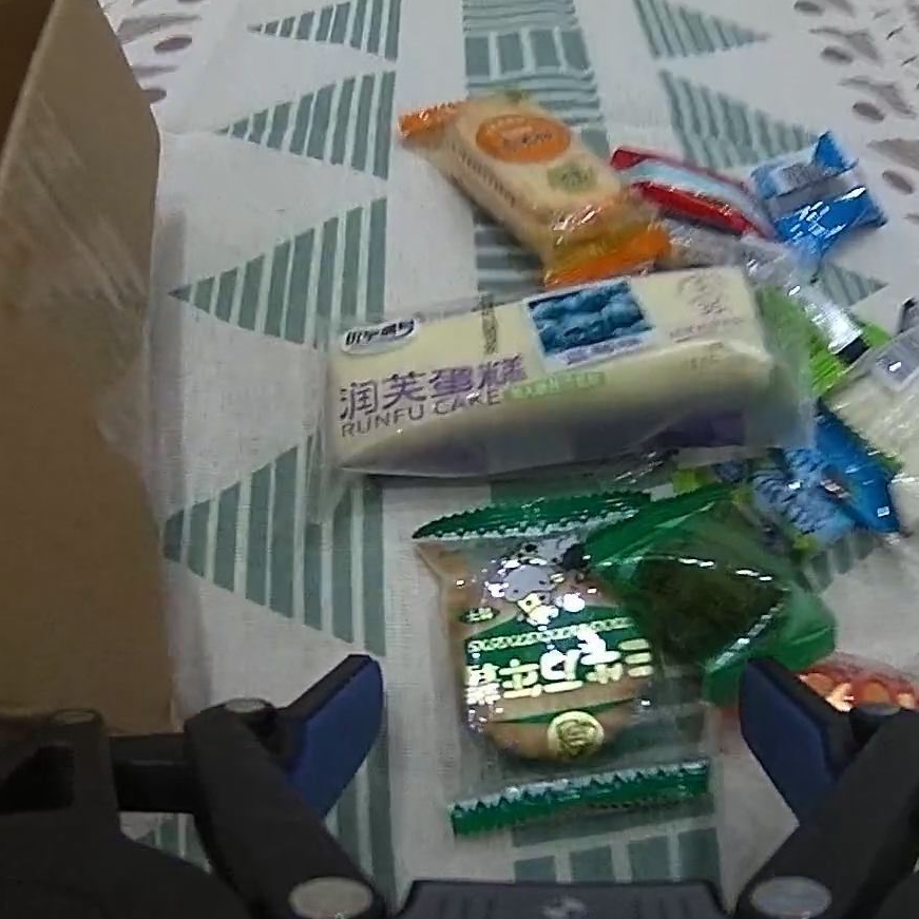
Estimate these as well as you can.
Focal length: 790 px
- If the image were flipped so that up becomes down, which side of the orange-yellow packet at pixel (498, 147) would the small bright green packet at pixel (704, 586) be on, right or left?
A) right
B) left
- A) right
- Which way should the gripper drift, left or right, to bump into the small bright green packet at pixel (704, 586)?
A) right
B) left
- A) right
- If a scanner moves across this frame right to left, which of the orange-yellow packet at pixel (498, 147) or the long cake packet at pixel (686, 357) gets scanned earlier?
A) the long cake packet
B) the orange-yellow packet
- A) the long cake packet
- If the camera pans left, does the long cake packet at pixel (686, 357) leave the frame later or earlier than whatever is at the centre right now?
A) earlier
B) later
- A) earlier
